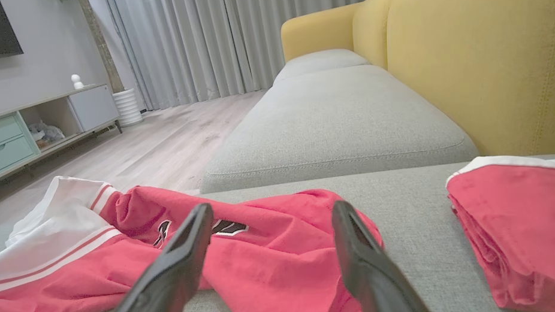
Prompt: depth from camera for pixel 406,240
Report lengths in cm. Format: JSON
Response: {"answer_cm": 24.9}

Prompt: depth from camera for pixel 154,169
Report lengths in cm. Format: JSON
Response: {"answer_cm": 171.2}

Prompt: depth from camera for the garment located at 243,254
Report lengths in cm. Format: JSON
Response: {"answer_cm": 22.5}

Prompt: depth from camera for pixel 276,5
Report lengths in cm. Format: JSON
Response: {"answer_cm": 334.7}

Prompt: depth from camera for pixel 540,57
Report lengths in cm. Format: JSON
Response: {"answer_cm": 45.8}

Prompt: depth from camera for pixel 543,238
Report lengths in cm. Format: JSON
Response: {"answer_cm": 18.2}

